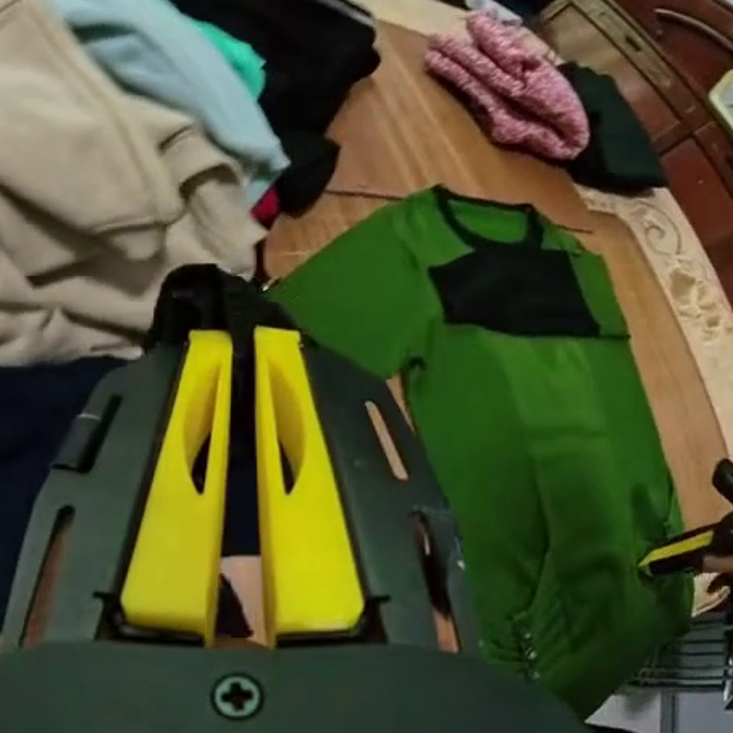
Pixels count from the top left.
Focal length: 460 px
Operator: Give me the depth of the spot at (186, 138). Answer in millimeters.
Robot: 270
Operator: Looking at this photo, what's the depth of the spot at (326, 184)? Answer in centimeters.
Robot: 55.1
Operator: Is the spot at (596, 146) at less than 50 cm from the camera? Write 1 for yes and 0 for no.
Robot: 0
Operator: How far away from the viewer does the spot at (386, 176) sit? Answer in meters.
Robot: 0.649
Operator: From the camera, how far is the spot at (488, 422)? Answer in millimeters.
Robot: 553
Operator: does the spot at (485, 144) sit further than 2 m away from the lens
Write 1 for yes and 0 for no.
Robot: 0
